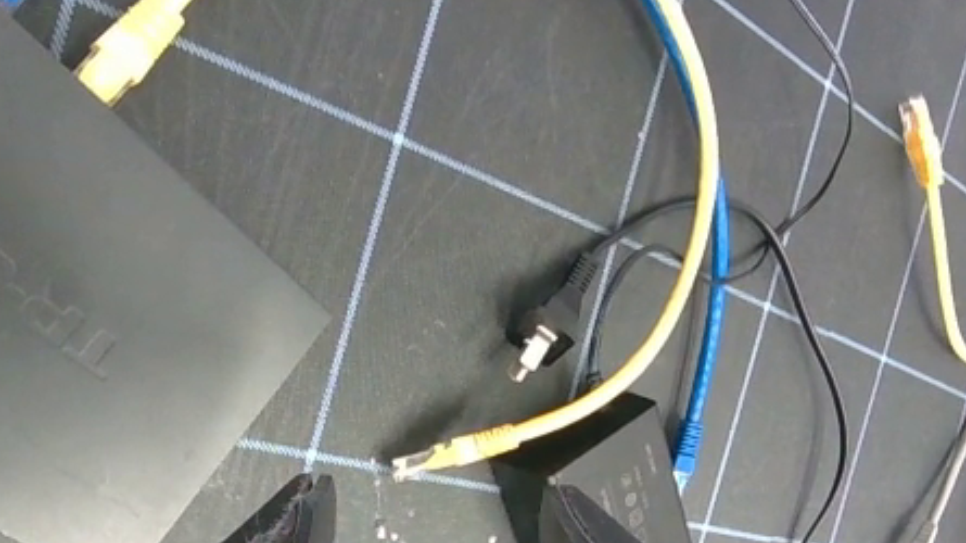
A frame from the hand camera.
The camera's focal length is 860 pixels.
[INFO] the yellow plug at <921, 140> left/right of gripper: Right
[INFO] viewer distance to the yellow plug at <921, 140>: 43 cm
